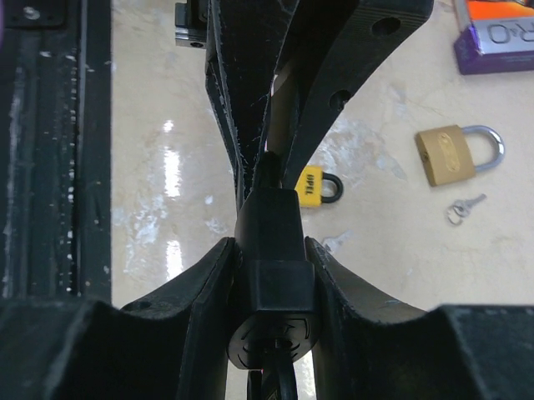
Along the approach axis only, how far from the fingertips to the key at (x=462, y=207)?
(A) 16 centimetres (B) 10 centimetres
A
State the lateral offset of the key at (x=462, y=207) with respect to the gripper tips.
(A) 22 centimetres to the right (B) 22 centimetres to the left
A
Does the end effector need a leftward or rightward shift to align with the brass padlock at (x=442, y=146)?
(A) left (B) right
B
